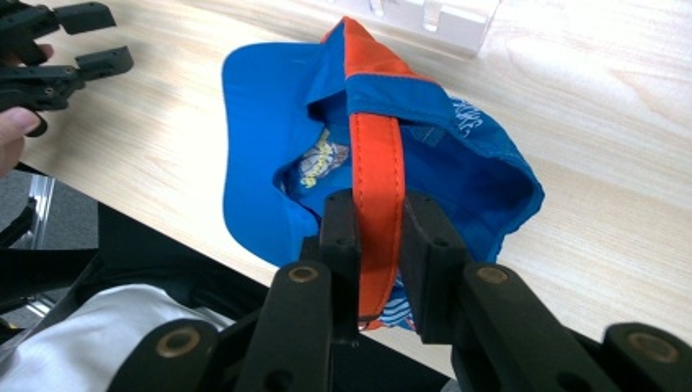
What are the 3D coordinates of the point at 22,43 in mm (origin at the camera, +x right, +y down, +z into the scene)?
(-264, -124, 288)

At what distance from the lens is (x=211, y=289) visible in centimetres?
40.9

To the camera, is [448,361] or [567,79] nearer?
[567,79]

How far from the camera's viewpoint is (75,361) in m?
0.321

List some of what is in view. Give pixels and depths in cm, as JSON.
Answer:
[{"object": "orange back strap", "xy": [376, 154], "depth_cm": 11.9}]

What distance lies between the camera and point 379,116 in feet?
0.425

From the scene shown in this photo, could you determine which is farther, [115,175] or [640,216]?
[115,175]

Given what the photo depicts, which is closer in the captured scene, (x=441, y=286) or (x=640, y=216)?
(x=441, y=286)

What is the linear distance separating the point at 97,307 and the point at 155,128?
205 mm

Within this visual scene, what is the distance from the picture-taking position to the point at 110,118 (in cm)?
36.2

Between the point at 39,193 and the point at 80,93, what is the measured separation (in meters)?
1.256

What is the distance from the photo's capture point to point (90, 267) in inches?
19.36

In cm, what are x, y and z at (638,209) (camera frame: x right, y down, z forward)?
(20.0, 1.0, 24.0)

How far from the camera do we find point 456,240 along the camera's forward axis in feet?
0.257

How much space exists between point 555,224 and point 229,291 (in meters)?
0.340

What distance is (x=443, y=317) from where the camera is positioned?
0.081m

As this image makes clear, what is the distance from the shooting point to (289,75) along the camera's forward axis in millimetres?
266

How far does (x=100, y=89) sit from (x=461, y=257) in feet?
1.366
